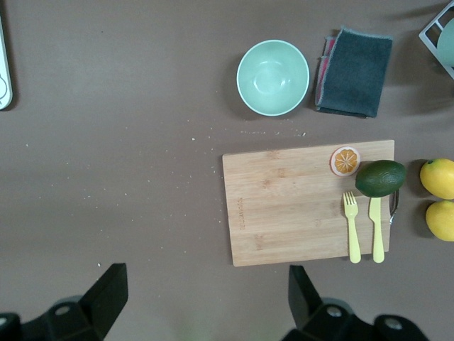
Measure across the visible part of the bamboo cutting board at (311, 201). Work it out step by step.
Physical size ≈ 23.5 cm
Edge pixels: (307, 147), (317, 259)
Size in pixels = √((317 − 307)² + (259 − 147)²) = 112 px
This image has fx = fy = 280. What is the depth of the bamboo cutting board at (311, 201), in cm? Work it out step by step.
Distance = focal length × physical size ÷ size in pixels = 280 × 23.5 ÷ 112 = 58.8 cm
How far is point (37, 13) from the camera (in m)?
0.477
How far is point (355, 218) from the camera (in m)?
0.551
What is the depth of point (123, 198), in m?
0.553
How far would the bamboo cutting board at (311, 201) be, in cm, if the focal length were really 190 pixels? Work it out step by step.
Distance = focal length × physical size ÷ size in pixels = 190 × 23.5 ÷ 112 = 39.9 cm
